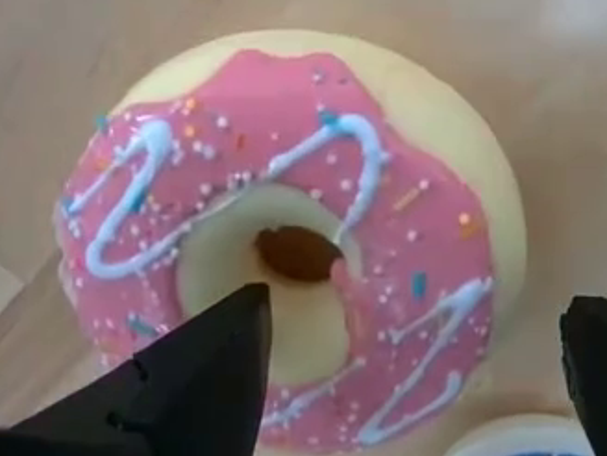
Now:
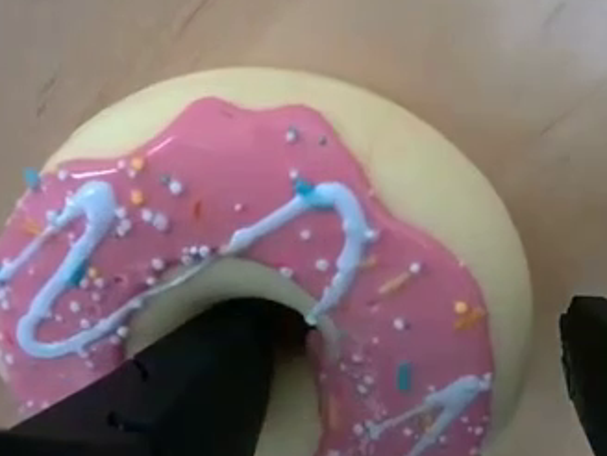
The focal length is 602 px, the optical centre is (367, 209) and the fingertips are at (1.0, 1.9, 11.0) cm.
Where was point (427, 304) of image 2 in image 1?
[436, 216]
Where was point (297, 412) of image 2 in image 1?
[327, 325]
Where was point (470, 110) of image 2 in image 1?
[472, 66]
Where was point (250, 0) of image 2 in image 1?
out of view
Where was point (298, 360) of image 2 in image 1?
[325, 281]
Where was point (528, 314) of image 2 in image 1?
[521, 237]
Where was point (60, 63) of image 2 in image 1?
[112, 27]
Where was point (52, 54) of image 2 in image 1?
[106, 19]
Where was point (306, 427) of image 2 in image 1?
[335, 338]
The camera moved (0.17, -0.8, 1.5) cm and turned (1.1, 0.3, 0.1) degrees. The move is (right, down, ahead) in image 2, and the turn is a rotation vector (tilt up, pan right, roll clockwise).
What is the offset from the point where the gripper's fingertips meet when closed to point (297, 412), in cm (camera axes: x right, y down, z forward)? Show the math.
In image 1: (327, 325)
Lens distortion: small
With the camera's turn undone = (327, 325) rotated by (-1.1, -0.3, -0.1) degrees = (324, 337)
Shift in y = 337 - 412 = -75 px
Pixels from centre = 337 - 209 = 128 px
Depth = (focal length * move down - pixels from centre * move ahead) / shift = (602 * (-0.8) - 128 * 1.5) / (-75) = (-481.6 - 192) / (-75) = -673.6 / (-75) = 9.0 cm
Right of the camera = (x - centre x) * depth / focal length = (297 - 367) * 9.0 / 602 = -1.0 cm
Down from the camera = (y - centre y) * depth / focal length = (412 - 209) * 9.0 / 602 = 3.0 cm
Offset = (right, down, depth) - fingertips = (-1.0, 3.0, 9.0) - (1.0, 1.9, 11.0) = (-2.0, 1.1, -2.0) cm
Would closing now pinch that exact spot? maybe
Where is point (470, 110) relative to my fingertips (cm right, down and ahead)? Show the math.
In image 1: (472, 66)
Lens distortion: small
With the camera's turn undone = (472, 66) rotated by (-1.1, -0.3, -0.1) degrees = (468, 78)
Shift in y = 78 - 110 = -32 px
Pixels from centre = 78 - 209 = -131 px
Depth = (focal length * move down - pixels from centre * move ahead) / shift = (602 * (-0.8) - (-131) * 1.5) / (-32) = (-481.6 - (-196.5)) / (-32) = -285.1 / (-32) = 8.9 cm
Right of the camera = (x - centre x) * depth / focal length = (470 - 367) * 8.9 / 602 = 1.5 cm
Down from the camera = (y - centre y) * depth / focal length = (110 - 209) * 8.9 / 602 = -1.5 cm
Offset = (right, down, depth) - fingertips = (1.5, -1.5, 8.9) - (1.0, 1.9, 11.0) = (0.5, -3.4, -2.1) cm
Would closing now pinch that exact spot? no
